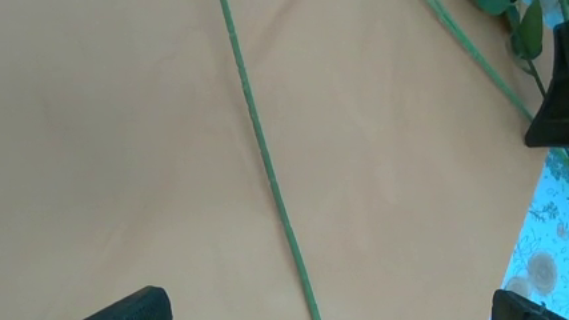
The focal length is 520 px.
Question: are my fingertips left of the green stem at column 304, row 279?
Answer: no

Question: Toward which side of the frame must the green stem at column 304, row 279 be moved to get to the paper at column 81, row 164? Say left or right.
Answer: left

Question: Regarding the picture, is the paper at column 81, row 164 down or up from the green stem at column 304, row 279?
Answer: up

